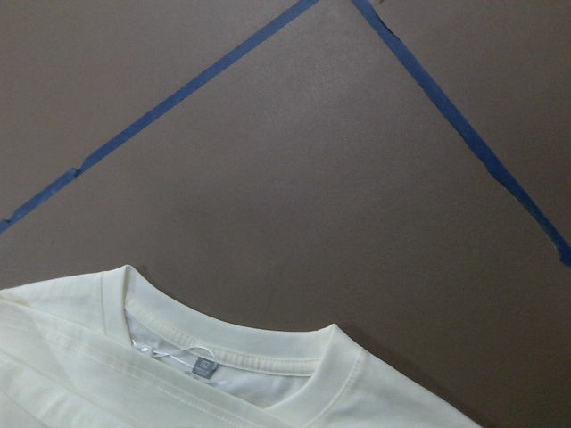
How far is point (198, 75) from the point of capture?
335 mm

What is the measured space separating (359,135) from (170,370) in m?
0.22

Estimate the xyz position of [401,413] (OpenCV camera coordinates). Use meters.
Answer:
(0.071, 0.124, 0.255)

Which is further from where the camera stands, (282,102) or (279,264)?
(282,102)

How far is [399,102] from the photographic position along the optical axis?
0.29 metres

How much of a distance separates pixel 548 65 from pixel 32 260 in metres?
0.41

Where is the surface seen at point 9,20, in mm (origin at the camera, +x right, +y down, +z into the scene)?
(-269, -187, 397)

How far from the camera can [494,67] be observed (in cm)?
28.1

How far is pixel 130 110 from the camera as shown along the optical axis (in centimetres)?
34.5

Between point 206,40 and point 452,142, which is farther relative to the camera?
point 206,40

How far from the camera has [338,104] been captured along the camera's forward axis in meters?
0.30

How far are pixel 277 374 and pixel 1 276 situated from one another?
249mm

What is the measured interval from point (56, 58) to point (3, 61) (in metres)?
0.06

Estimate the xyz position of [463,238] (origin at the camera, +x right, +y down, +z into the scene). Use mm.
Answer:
(114, 17, 266)

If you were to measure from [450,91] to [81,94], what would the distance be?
0.30 metres

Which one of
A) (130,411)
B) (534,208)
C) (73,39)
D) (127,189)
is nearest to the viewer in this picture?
(534,208)

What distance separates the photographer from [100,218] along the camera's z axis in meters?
0.33

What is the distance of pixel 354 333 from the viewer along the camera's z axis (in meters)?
0.27

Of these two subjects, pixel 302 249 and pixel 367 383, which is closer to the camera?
pixel 367 383

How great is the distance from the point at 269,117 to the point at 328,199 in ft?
0.26

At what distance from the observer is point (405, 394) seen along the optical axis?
257mm

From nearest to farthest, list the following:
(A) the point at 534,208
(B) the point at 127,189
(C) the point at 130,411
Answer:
(A) the point at 534,208
(C) the point at 130,411
(B) the point at 127,189

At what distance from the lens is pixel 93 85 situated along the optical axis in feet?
1.18
